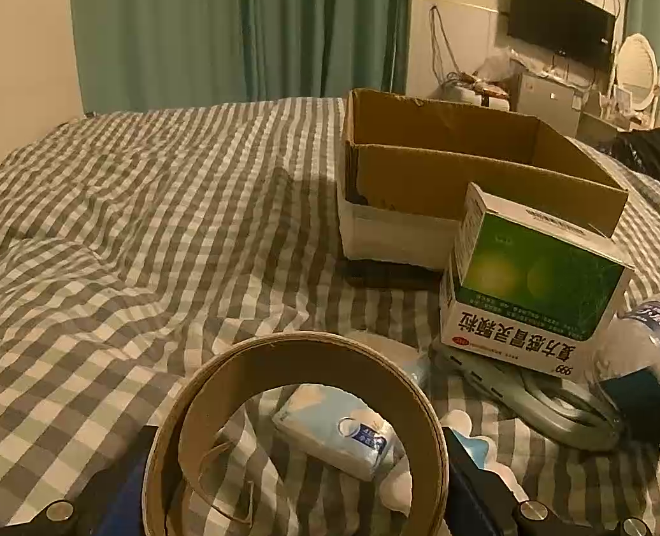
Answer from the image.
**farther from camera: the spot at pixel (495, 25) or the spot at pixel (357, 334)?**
spot at pixel (495, 25)

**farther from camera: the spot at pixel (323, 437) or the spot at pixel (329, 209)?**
spot at pixel (329, 209)

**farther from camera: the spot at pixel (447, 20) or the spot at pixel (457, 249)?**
spot at pixel (447, 20)

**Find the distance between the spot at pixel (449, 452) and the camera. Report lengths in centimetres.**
9.2

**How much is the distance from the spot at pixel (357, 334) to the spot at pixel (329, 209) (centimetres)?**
18.7

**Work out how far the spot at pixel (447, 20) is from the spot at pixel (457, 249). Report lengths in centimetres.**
231.3

